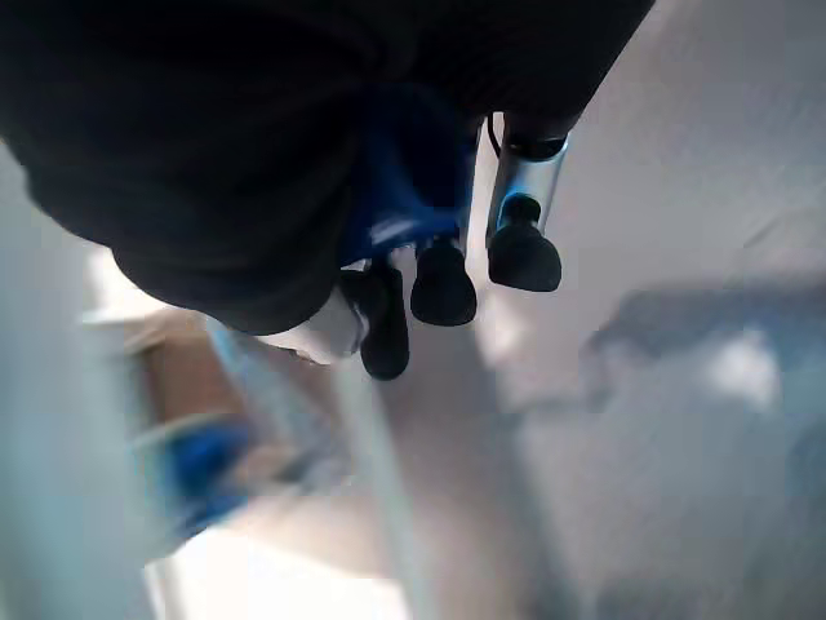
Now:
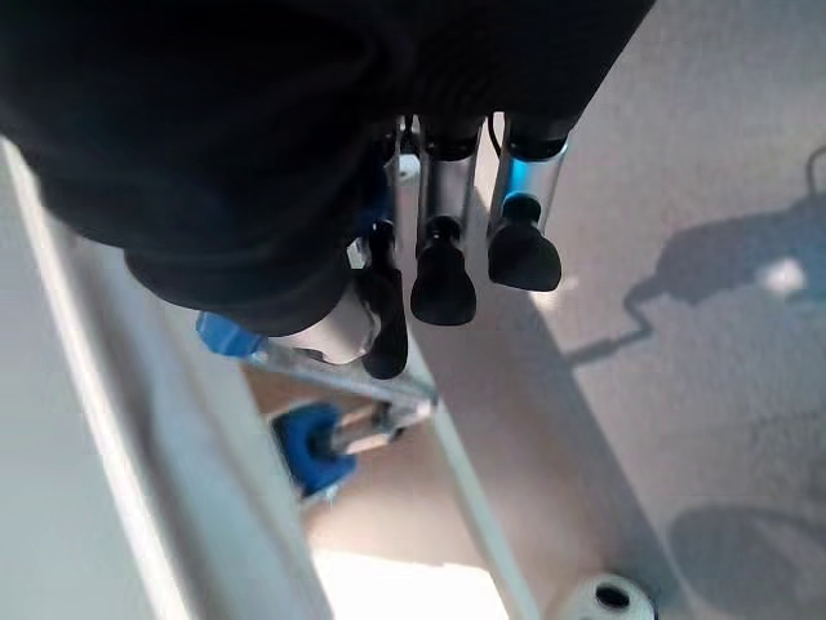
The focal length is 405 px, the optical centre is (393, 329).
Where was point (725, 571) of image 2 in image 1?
out of view
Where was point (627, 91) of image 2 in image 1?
[601, 191]
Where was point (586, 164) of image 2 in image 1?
hidden
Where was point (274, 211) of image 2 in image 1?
on the gripper
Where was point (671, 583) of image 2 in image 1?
out of view
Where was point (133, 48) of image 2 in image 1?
on the gripper
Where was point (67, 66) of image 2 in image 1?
on the gripper
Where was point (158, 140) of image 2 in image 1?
on the gripper
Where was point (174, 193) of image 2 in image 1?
on the gripper
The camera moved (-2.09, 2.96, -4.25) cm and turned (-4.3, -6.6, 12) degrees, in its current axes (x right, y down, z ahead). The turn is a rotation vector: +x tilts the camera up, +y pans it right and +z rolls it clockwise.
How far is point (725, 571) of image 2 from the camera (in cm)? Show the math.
In image 1: out of view, so can't triangulate
Depth by eye ≈ 48.8 cm
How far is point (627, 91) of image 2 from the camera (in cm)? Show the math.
In image 1: (601, 191)
Lens distortion: small
Without the rotation = (601, 191) rotated by (4.3, 6.6, -12) degrees = (631, 95)
Parallax in x = 631 − 627 = 4 px, too small to triangulate
Depth by eye ≈ 46.1 cm
